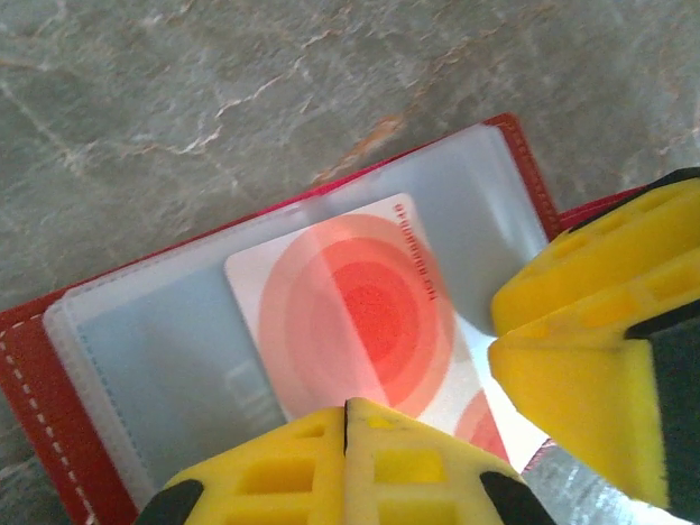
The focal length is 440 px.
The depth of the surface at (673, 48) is 24.0 cm.
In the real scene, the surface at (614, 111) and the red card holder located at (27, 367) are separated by 23.3 cm, point to point.
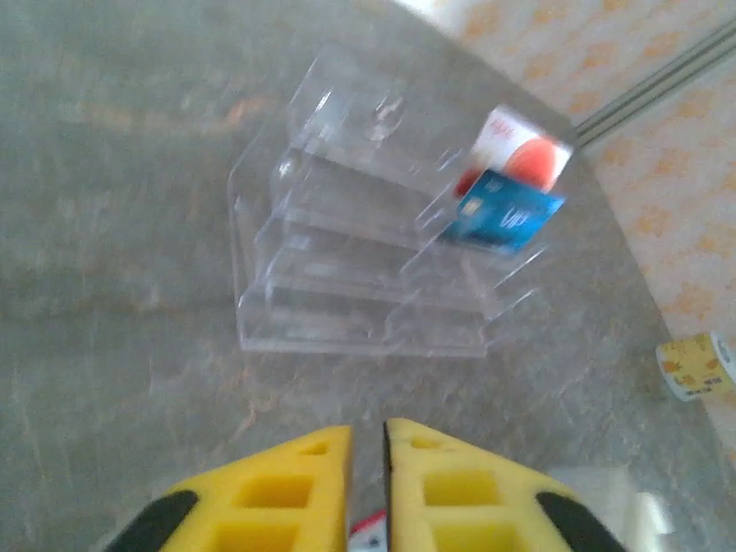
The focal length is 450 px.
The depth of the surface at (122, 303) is 19.4 cm.
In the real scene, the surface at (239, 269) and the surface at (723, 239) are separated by 72.7 cm, point to point.
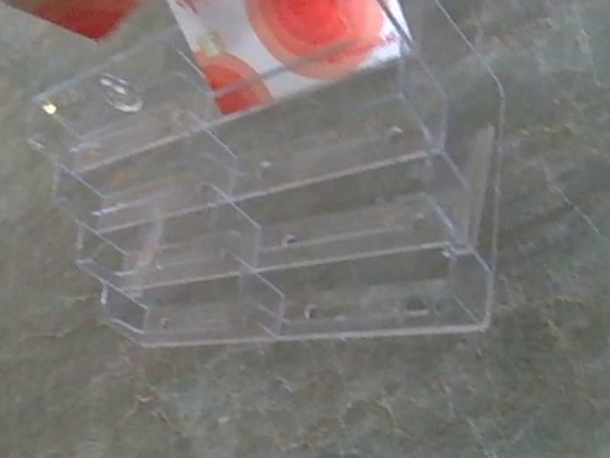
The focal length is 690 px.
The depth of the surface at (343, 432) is 27.1 cm.
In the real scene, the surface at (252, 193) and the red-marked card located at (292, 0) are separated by 8.1 cm, point to point.
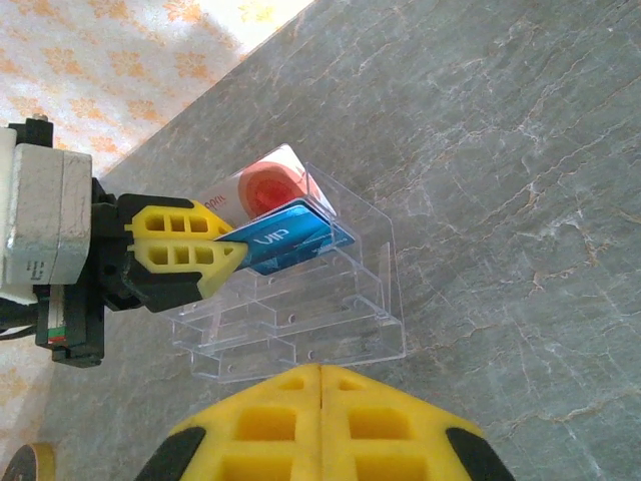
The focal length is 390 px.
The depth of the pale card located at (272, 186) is 24.1 cm.
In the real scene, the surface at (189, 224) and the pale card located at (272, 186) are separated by 5.4 cm, point to point.
